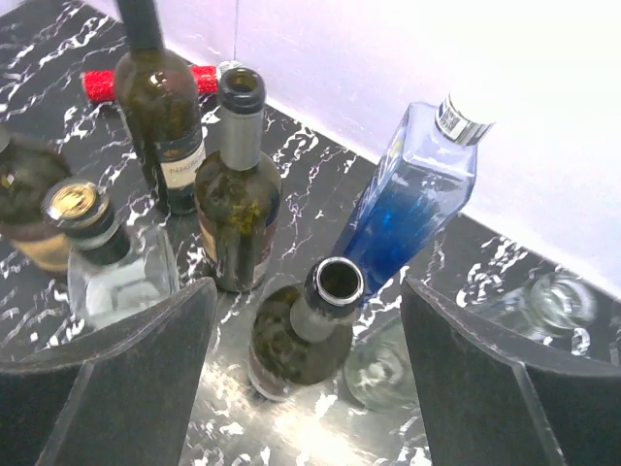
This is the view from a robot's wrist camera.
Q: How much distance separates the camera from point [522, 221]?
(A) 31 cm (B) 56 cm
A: B
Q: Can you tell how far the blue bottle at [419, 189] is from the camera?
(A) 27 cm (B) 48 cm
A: A
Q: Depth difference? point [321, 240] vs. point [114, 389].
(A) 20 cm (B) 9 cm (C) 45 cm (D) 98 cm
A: C
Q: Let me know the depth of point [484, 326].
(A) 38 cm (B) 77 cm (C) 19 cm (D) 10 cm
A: D
